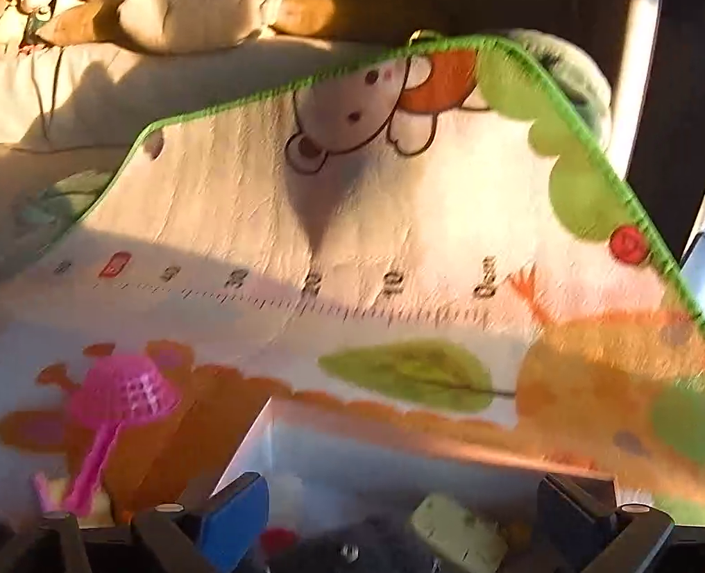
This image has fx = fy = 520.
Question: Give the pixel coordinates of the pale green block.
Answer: (457, 535)

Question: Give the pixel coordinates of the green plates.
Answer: I'd need a view that shows the green plates, and this one doesn't.

